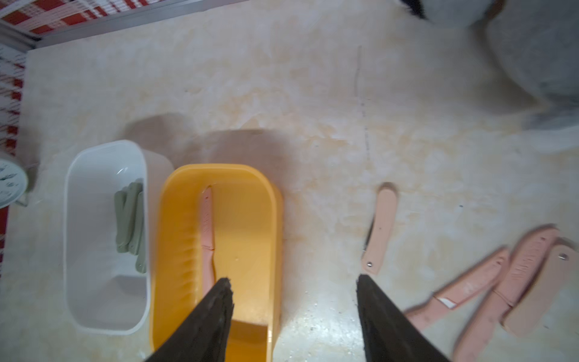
As far as I can tell, the folded knife at 381,228 is 25.3cm from the camera.
As far as I can tell, the point at 256,238 is 29.8cm from the camera.
As far as I can tell, the point at 109,39 is 42.7cm from the camera.
As far as I can tell, the point at 274,265 is 22.4cm from the camera.
As far as I can tell, the point at 50,112 is 46.1cm from the camera.
As far as I can tell, the point at 453,285 is 22.7cm from the camera.
Of the point at 267,127 and the point at 59,219, the lower depth value goes to the point at 267,127.
The point at 109,39 and the folded knife at 381,228 sit about 62.0cm from each other.
